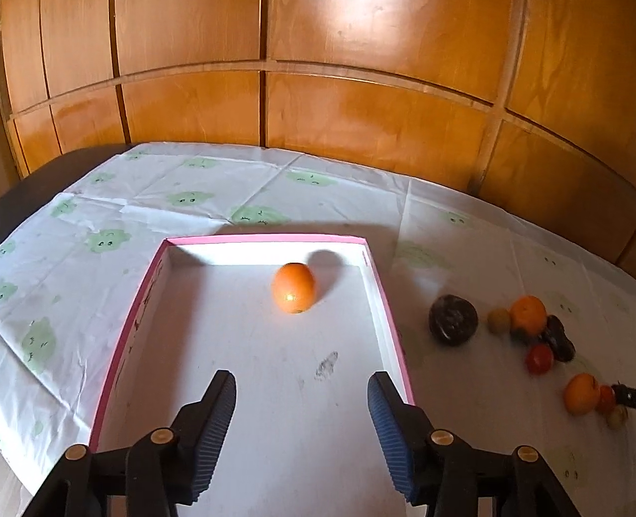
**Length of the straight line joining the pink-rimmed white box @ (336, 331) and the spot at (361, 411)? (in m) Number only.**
0.066

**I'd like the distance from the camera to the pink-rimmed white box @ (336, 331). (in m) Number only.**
0.226

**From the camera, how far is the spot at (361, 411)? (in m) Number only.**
0.179

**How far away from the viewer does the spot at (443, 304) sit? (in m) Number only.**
0.231

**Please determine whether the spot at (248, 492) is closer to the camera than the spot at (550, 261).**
yes

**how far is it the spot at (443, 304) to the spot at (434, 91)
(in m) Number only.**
0.347

